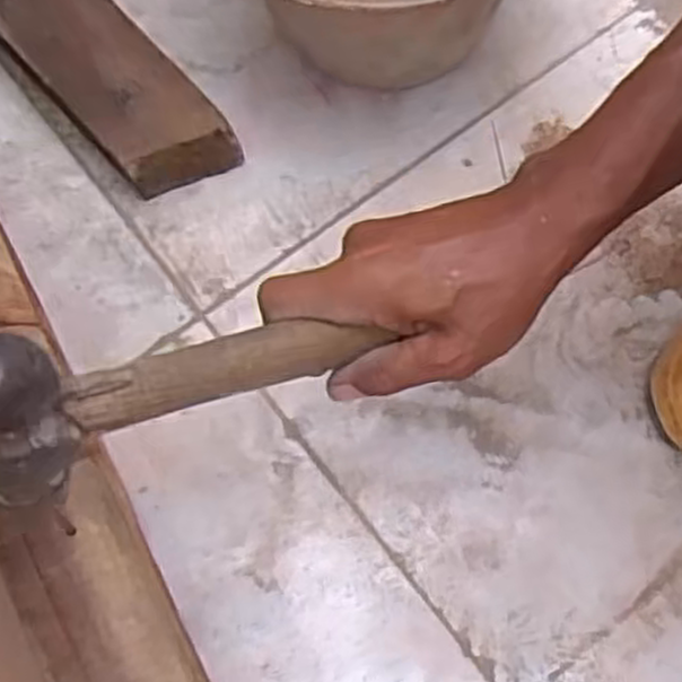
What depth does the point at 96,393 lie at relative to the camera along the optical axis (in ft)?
1.109

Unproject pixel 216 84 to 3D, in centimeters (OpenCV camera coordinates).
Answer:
(-8.2, -17.2, 62.1)

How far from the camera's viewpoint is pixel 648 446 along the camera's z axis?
0.513 meters

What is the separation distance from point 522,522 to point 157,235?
11.43 inches

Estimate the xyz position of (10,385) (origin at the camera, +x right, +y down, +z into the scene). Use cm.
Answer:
(-10.4, 1.5, 29.5)

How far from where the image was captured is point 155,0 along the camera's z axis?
0.644 m

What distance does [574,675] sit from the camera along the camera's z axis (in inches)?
18.68

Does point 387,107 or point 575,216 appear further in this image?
point 387,107

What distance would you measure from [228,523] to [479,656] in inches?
6.33

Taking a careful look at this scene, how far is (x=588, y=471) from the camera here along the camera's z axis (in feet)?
1.676

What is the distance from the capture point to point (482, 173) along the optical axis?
582 mm

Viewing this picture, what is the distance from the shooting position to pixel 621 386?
1.719 ft

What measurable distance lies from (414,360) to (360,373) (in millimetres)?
26

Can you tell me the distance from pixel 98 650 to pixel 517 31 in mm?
476

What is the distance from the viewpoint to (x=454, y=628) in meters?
0.489

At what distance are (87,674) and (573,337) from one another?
32.5 centimetres

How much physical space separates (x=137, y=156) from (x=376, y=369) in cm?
25.3

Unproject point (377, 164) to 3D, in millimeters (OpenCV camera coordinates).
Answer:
(26, -115, 589)

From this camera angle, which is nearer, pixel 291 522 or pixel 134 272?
pixel 291 522

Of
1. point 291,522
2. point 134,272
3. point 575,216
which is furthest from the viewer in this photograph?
point 134,272

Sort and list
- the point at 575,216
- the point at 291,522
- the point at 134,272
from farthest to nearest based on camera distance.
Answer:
1. the point at 134,272
2. the point at 291,522
3. the point at 575,216

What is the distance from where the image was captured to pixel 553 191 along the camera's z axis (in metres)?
0.353

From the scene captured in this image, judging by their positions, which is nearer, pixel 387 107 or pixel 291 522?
pixel 291 522
